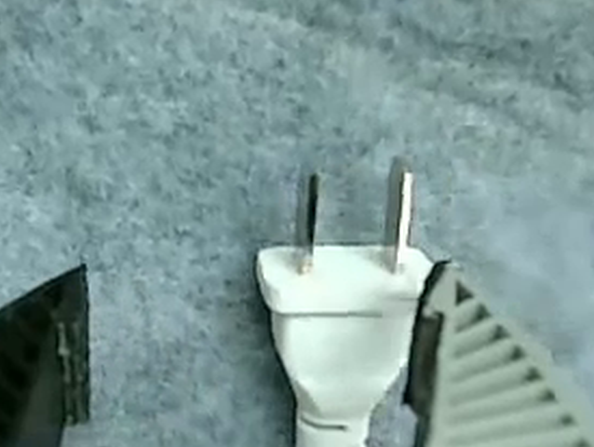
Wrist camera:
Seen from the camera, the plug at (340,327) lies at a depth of 14.1 cm.
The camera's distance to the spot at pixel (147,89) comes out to 13.4 cm.
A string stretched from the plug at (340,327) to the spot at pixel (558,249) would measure 3.2 cm.
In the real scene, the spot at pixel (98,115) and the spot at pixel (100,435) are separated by 5.0 cm, point to point.
